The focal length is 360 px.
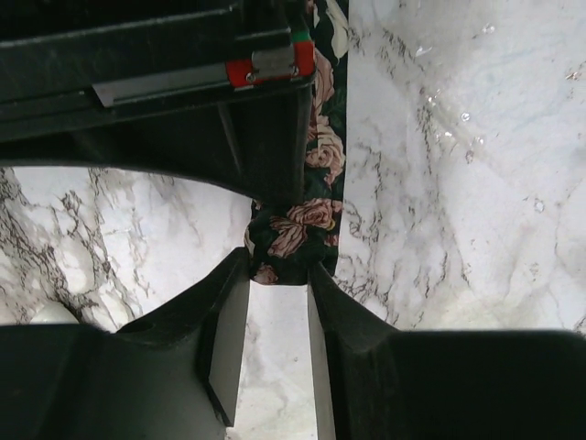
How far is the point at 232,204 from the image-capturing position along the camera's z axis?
0.184 metres

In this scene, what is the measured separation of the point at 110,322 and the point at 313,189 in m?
0.166

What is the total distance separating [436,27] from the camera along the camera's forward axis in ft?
0.468

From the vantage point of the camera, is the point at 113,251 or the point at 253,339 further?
the point at 253,339

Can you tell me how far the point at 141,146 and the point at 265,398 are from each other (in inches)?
7.83

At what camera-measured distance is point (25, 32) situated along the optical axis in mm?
63

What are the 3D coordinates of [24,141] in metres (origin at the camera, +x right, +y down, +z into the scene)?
(-0.072, -0.022, 0.094)

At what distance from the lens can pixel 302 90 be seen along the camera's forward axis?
9.4 cm

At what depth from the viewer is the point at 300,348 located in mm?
223

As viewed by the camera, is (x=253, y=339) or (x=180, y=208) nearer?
(x=180, y=208)

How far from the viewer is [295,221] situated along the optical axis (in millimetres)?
149

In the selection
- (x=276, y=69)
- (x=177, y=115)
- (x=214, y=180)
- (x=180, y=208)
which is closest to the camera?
(x=276, y=69)

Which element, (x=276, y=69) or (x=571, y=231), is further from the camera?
(x=571, y=231)

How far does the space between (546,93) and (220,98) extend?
142 mm

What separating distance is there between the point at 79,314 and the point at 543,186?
0.272 m

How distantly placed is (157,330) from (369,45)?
0.135 meters

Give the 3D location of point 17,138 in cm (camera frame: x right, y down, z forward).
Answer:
(-7.3, -2.3, 9.4)

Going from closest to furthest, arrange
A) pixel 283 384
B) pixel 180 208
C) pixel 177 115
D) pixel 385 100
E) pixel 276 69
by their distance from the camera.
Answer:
pixel 276 69 → pixel 177 115 → pixel 385 100 → pixel 180 208 → pixel 283 384

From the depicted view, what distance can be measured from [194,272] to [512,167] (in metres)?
0.172

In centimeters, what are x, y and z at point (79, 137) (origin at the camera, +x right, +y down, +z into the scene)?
(-5.8, -2.3, 9.5)

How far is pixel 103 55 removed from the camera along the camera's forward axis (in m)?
0.067

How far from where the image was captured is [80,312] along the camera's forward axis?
22.6cm

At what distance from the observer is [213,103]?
86 millimetres
